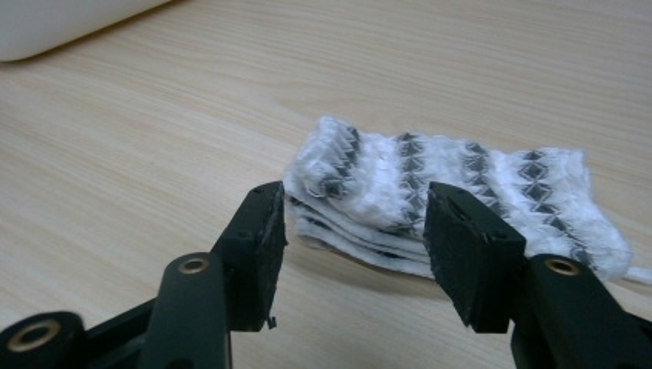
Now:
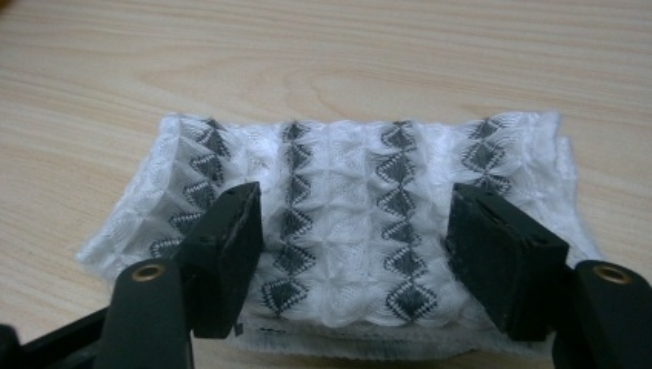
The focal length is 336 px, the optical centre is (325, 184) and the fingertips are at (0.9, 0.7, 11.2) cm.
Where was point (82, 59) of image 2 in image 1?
[234, 82]
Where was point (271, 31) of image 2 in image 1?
[380, 84]
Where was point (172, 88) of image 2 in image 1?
[306, 114]
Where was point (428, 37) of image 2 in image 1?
[501, 106]
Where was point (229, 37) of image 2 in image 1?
[347, 83]
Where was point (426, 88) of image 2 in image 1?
[501, 142]
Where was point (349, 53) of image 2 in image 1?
[442, 108]
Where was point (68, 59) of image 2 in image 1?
[223, 81]
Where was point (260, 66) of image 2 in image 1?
[373, 109]
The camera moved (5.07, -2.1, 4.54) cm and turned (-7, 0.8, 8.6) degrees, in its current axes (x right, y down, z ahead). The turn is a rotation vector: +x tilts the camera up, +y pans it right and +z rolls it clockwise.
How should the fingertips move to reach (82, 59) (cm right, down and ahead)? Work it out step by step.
Same point in image 1: (234, 82)
Lens distortion: small
Corrected for the turn = (234, 82) rotated by (7, -0.8, -8.6) degrees = (207, 51)
Parallax in x = 207 − 82 = 125 px
Pixels from centre = 207 − 325 = -118 px
Depth = (focal length × move right − pixels from centre × move ahead) / parallax = (336 × 5.07 − (-118) × 4.54) / 125 = (1703.52 − (-535.72)) / 125 = 2239.24 / 125 = 17.9 cm
Right of the camera ≈ -13.1 cm
Down from the camera ≈ -6.7 cm
From the fingertips = (right, down, depth) − fingertips = (-13.1, -6.7, 17.9) − (0.9, 0.7, 11.2) = (-14.0, -7.4, 6.7) cm
If I closed now, would that point be between the fingertips? no
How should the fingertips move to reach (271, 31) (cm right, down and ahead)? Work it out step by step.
Same point in image 1: (380, 84)
Lens distortion: small
Corrected for the turn = (380, 84) rotated by (7, -0.8, -8.6) degrees = (358, 31)
Parallax in x = 358 − 271 = 87 px
Pixels from centre = 358 − 325 = 33 px
Depth = (focal length × move right − pixels from centre × move ahead) / parallax = (336 × 5.07 − 33 × 4.54) / 87 = (1703.52 − 149.82) / 87 = 1553.7 / 87 = 17.9 cm
Right of the camera = (x − centre x) × depth / focal length = (271 − 325) × 17.9 / 336 = -2.9 cm
Down from the camera = (y − centre y) × depth / focal length = (31 − 184) × 17.9 / 336 = -8.2 cm
From the fingertips = (right, down, depth) − fingertips = (-2.9, -8.2, 17.9) − (0.9, 0.7, 11.2) = (-3.8, -8.9, 6.7) cm
If I closed now, would that point be between the fingertips? no
